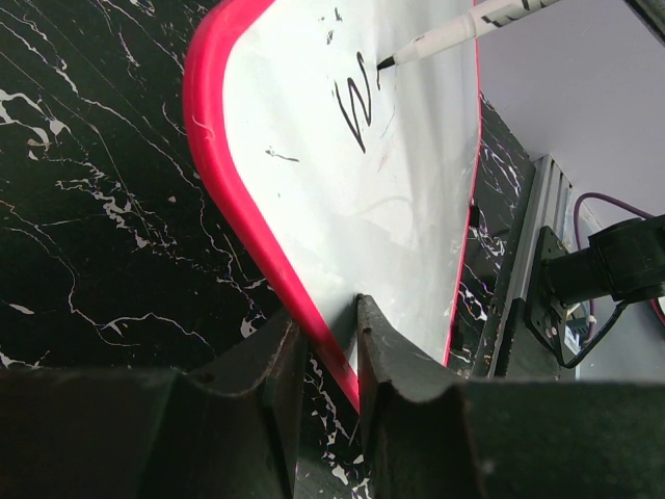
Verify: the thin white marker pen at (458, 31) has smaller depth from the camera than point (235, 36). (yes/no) No
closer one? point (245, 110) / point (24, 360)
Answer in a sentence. Measured from the camera, the closer of point (245, 110) and point (24, 360) is point (245, 110).
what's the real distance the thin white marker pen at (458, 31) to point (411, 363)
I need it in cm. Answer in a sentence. The segment joining the thin white marker pen at (458, 31) and point (411, 363) has a length of 12.2 cm.
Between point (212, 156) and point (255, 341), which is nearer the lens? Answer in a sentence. Of point (255, 341) and point (212, 156), nearest the camera position is point (212, 156).
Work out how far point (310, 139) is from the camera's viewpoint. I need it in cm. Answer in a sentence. The scene depth at point (310, 139) is 11.3 cm.
